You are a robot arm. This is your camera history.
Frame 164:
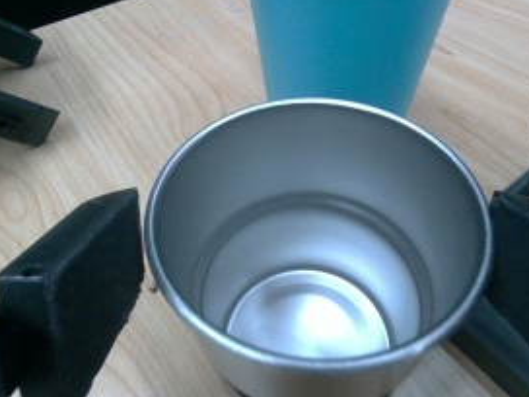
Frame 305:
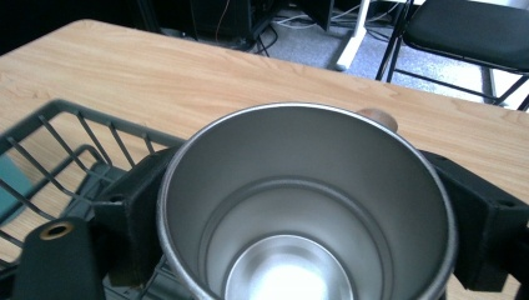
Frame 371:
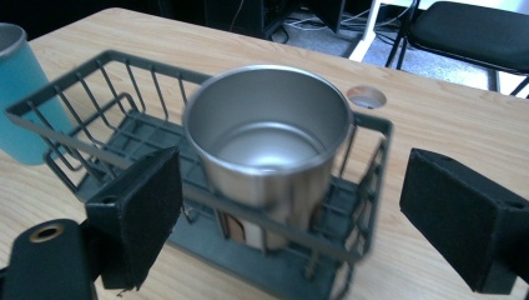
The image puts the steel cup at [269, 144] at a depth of 17.6 cm.
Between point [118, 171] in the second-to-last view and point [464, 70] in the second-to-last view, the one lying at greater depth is point [464, 70] in the second-to-last view.
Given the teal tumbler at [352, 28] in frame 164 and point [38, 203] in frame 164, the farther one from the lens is point [38, 203] in frame 164.
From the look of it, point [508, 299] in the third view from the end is 8.2 cm from the camera.
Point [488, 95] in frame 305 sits 118.1 cm from the camera.
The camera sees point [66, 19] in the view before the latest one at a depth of 117.5 cm.
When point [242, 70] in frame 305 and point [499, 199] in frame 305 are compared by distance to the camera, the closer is point [499, 199] in frame 305.
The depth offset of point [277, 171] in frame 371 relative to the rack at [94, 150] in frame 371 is -4.9 cm.
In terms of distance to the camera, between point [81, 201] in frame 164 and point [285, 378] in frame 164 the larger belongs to point [81, 201] in frame 164.
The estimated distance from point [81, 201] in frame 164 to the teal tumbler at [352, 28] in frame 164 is 15.6 cm.
